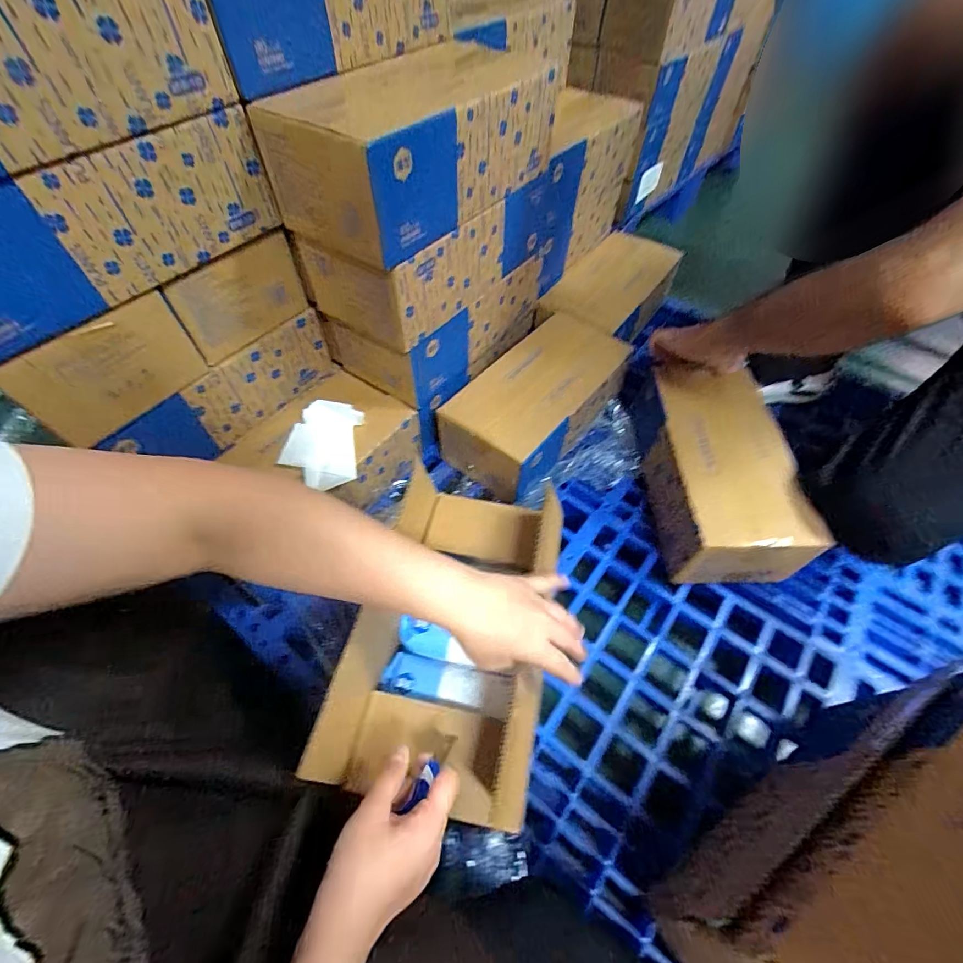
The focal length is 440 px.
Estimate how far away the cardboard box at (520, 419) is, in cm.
75.3
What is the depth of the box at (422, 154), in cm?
53.2
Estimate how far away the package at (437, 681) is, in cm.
46.9
